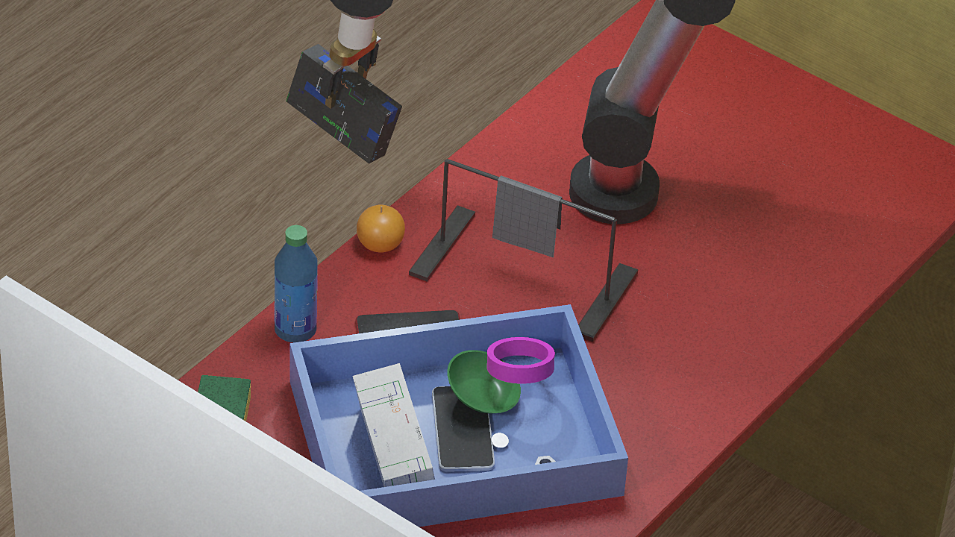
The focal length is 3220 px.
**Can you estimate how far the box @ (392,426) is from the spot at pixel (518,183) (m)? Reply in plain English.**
Straight line: 0.44 m.

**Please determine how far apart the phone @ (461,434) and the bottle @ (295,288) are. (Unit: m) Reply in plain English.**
That's roughly 0.31 m.

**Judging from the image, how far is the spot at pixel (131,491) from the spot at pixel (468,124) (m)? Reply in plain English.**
About 2.29 m, straight-line.

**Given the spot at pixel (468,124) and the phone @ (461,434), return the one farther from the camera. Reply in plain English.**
The spot at pixel (468,124) sits farther back.

